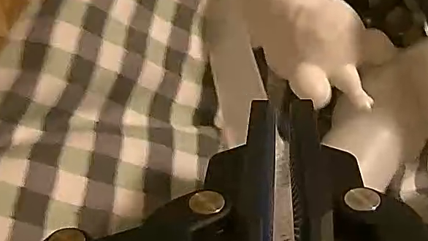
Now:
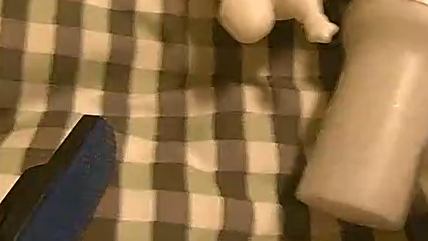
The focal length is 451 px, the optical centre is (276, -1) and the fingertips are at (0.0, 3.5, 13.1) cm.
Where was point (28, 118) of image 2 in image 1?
[81, 123]
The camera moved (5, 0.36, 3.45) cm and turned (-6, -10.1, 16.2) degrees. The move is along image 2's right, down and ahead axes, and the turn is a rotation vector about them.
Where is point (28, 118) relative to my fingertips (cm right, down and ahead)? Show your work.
Same point in image 1: (81, 123)
Lens distortion: too large to triangulate
Depth ≈ 12.1 cm
Right of the camera ≈ -7.7 cm
Down from the camera ≈ 3.7 cm
Offset = (right, down, depth) − fingertips = (-7.7, 3.7, 12.1) − (0.0, 3.5, 13.1) = (-7.7, 0.2, -1.0) cm
Between the fingers? no
